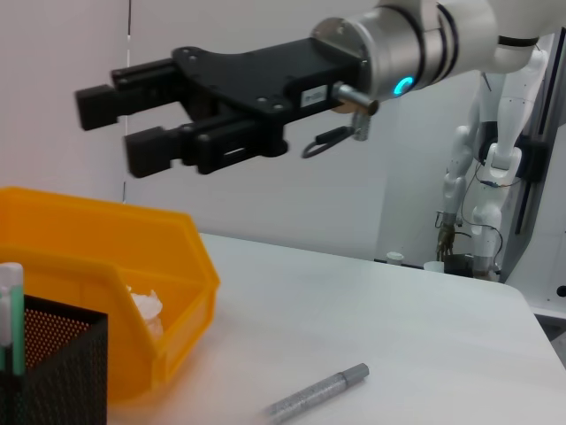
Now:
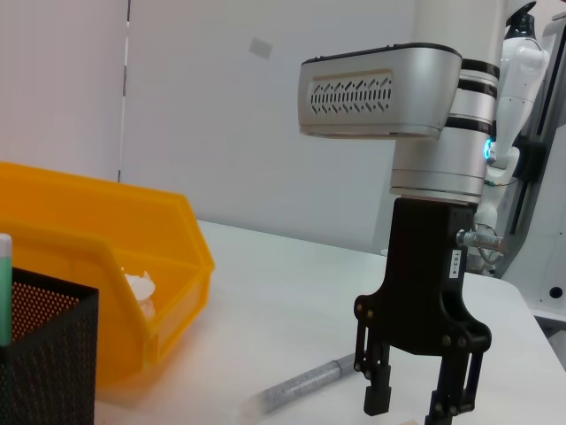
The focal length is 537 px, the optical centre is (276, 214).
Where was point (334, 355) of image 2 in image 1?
[339, 368]
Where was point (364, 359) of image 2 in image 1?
moved
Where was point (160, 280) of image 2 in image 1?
[167, 298]
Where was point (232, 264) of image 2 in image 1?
[237, 277]
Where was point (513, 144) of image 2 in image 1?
[515, 145]
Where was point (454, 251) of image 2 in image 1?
moved
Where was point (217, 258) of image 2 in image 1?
[223, 272]
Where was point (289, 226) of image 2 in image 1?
[293, 236]
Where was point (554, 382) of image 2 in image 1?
[558, 388]
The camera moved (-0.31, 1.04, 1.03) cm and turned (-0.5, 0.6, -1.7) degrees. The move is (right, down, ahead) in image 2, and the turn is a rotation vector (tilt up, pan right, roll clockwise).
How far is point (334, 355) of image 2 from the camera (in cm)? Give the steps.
In image 1: (339, 368)
Lens distortion: small
Corrected for the turn = (339, 368) rotated by (0.5, -0.6, 1.7) degrees = (329, 364)
Parallax in y = 364 - 355 = 9 px, too small to triangulate
Depth ≈ 48.6 cm
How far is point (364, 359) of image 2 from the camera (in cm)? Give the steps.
In image 1: it moved, so can't triangulate
Depth ≈ 34.6 cm
